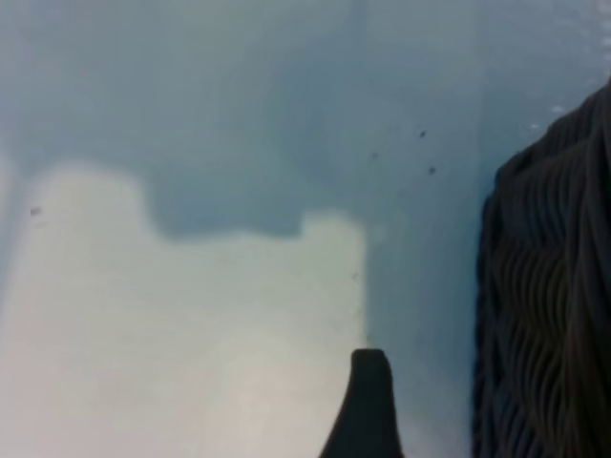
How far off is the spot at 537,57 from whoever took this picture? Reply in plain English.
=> In this image, the depth of the spot at 537,57 is roughly 7.9 inches.
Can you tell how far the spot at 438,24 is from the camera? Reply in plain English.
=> In camera coordinates, the spot at 438,24 has a depth of 7.7 inches.
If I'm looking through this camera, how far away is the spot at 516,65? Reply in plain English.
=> The distance between the lens and the spot at 516,65 is 7.9 inches.
